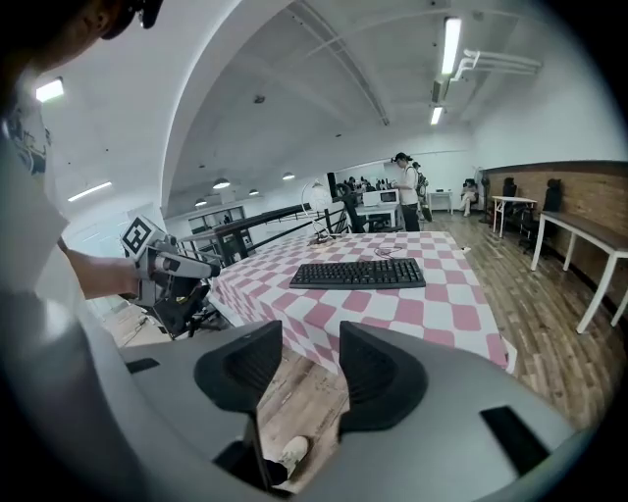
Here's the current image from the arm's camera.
Q: What is the Euclidean distance between the point at (447, 276) and the point at (219, 158)? Use centimeters.
A: 630.2
Q: What is the true 3D distance from the point at (413, 309) to the point at (303, 346)? Use centimeters.
A: 38.6
Q: Between the point at (307, 204) and the point at (219, 158), which is at greater depth?
A: point at (219, 158)
Q: How much distance separates the camera from the point at (413, 309)? Use centimeters.
A: 31.3
Q: Estimate the distance between the camera and the point at (390, 343). Use centimeters.
A: 6.6
